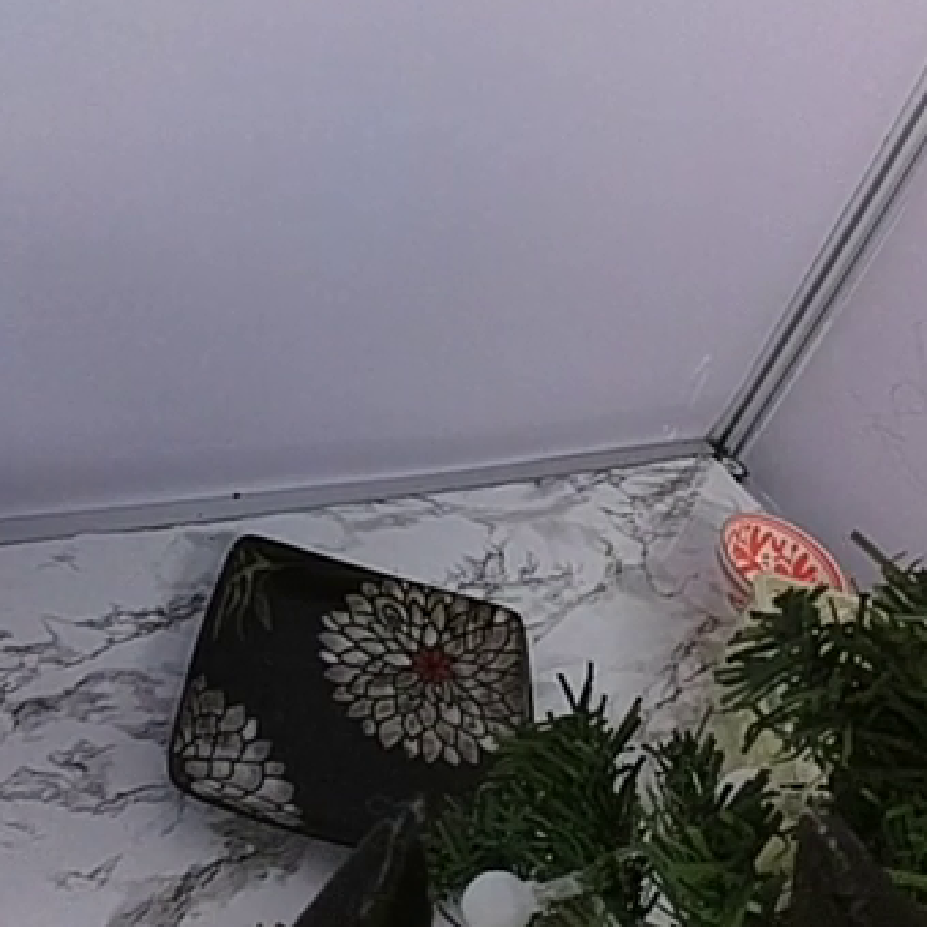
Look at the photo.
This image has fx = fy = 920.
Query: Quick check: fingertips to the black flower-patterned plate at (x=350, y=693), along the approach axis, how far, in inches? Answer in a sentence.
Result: Measured along the approach axis, the fingertips are short of the black flower-patterned plate at (x=350, y=693) by 12.2 inches.
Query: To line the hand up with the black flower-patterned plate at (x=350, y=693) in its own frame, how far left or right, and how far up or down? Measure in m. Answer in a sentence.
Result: Aligning the claw with the black flower-patterned plate at (x=350, y=693) in the gripper frame takes 0.144 meters left and 0.275 meters down.
